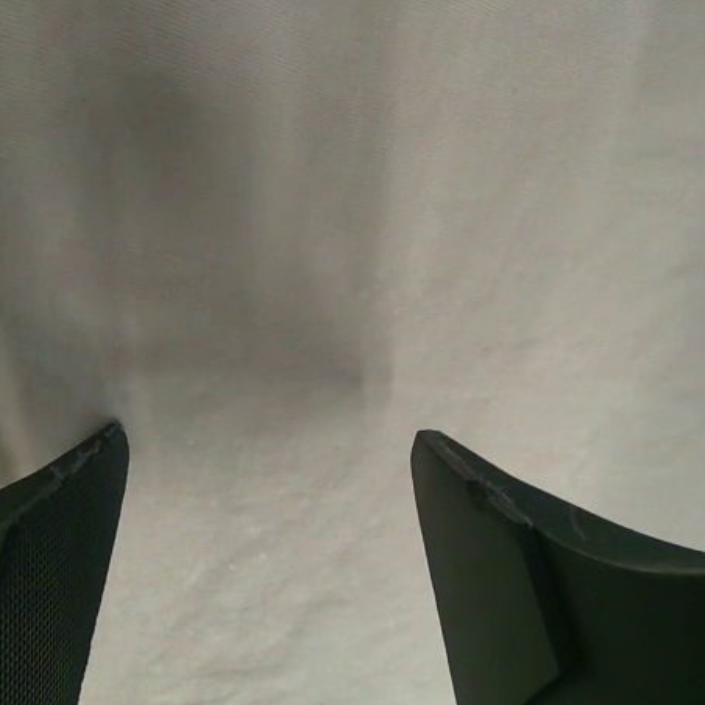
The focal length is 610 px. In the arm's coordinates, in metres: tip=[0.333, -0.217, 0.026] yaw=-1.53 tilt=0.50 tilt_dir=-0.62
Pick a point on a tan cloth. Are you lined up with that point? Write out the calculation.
Tan cloth: at (283, 231)
Spot straight below the gripper: (256, 412)
Gap right in the image ~ 0.006 m
Gap up in the image ~ 0.049 m
Image right, in the arm's axes = (cos(yaw), sin(yaw)) = (cos(-1.53), sin(-1.53)) = (0.041, -0.999)
Image up, in the arm's axes = (-sin(yaw), cos(yaw)) = (0.999, 0.041)
Move = gap right * image right + gap up * image up = 0.006 * (0.041, -0.999) + 0.049 * (0.999, 0.041) = (0.049, -0.004) m
New position = tip + move = (0.333, -0.217) + (0.049, -0.004) = (0.382, -0.221) m
Distance to move = sqrt(0.049**2 + (-0.004)**2) = 0.049 m
Lined up (within 0.02 m)? 0.049 >= 0.02, so no
